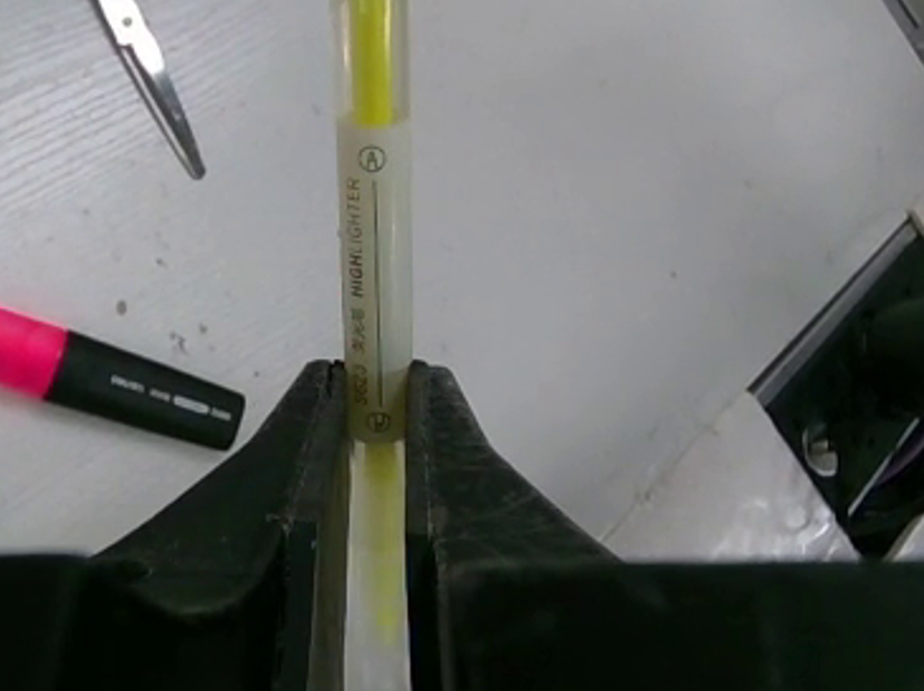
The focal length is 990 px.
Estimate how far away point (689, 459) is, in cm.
49.6
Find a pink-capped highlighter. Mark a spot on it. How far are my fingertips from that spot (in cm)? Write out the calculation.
Where the fingertips would meet: at (386, 382), depth ≈ 14.9 cm
Pink-capped highlighter: at (16, 350), depth ≈ 34.8 cm
Forward = object depth - fingertip depth = 34.8 - 14.9 = 19.9 cm
Right of the fingertips ≈ -13.8 cm
Down from the fingertips ≈ 1.1 cm
Straight-line distance = sqrt(forward^2 + right^2 + down^2) = sqrt(19.9^2 + (-13.8)^2 + 1.1^2) = 24.2 cm
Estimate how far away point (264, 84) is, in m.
0.442
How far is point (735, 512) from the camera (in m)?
0.500
